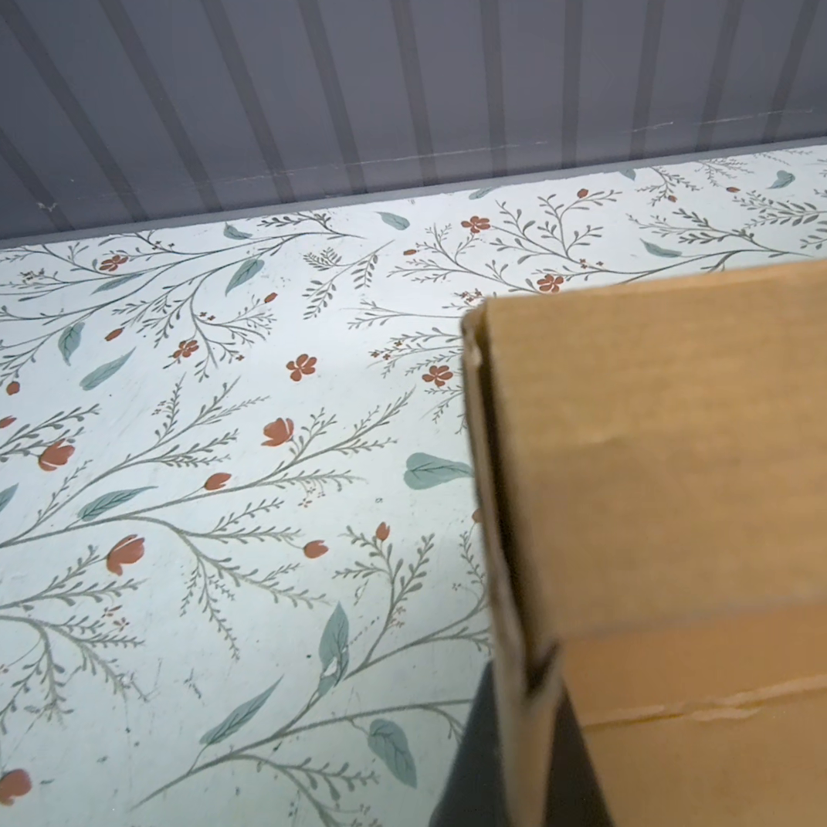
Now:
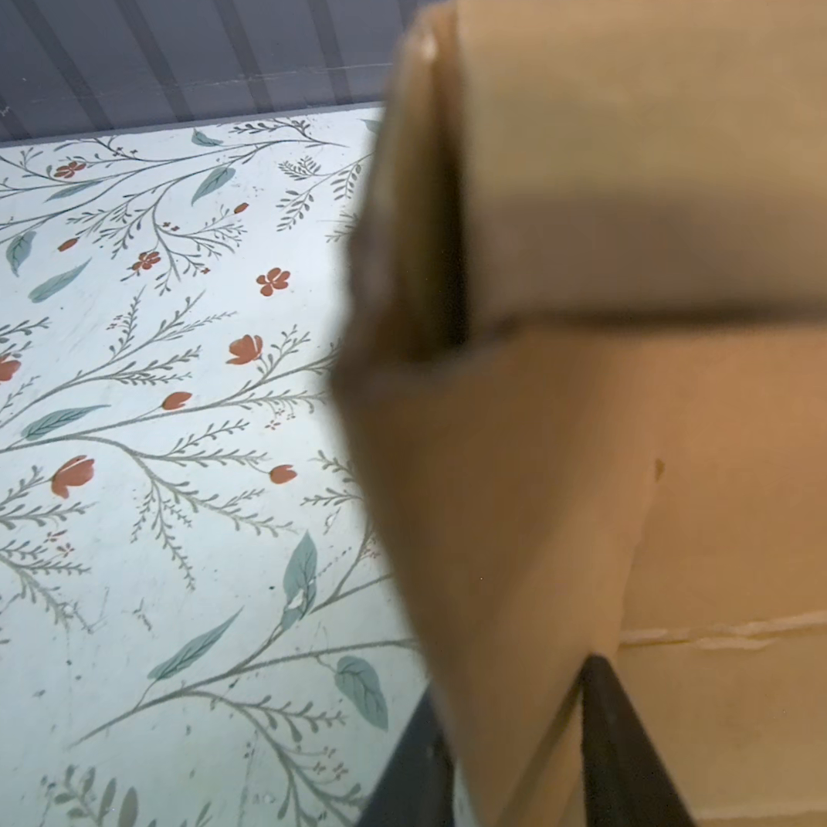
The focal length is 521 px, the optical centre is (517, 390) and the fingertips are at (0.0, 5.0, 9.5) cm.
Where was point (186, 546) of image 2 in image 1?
[230, 618]
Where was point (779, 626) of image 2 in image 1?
[763, 695]
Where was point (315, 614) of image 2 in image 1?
[348, 680]
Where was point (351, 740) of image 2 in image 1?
[384, 798]
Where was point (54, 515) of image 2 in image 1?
[110, 591]
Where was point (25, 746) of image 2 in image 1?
[90, 809]
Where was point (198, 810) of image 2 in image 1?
out of view
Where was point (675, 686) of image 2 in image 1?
[674, 758]
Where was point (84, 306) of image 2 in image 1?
[130, 392]
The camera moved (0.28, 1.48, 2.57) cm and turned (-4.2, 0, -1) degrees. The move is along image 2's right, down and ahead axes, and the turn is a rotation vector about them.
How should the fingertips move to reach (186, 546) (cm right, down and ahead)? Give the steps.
In image 1: (230, 618)
Lens distortion: small
Without the rotation = (230, 618) rotated by (4.2, 0, 1) degrees = (235, 569)
Shift in x = 235 - 186 = 49 px
Pixels from centre = 235 - 517 = -282 px
Depth = (focal length · move right - pixels from centre · move ahead) / shift = (521 · 0.28 - (-282) · 2.57) / 49 = (145.88 - (-724.74)) / 49 = 870.62 / 49 = 17.8 cm
Right of the camera ≈ -11.3 cm
Down from the camera ≈ 5.0 cm
From the fingertips = (right, down, depth) - fingertips = (-11.3, 5.0, 17.8) - (0.0, 5.0, 9.5) = (-11.3, 0.0, 8.3) cm
Between the fingers? no
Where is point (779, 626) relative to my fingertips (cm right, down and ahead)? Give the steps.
In image 1: (763, 695)
Lens distortion: small
Without the rotation = (763, 695) rotated by (4.2, 0, 1) degrees = (749, 650)
Shift in x = 749 - 779 = -30 px
Pixels from centre = 749 - 517 = 232 px
Depth = (focal length · move right - pixels from centre · move ahead) / shift = (521 · 0.28 - 232 · 2.57) / (-30) = (145.88 - 596.24) / (-30) = -450.36 / (-30) = 15.0 cm
Right of the camera ≈ 7.6 cm
Down from the camera ≈ 6.4 cm
From the fingertips = (right, down, depth) - fingertips = (7.6, 6.4, 15.0) - (0.0, 5.0, 9.5) = (7.6, 1.4, 5.5) cm
Between the fingers? no
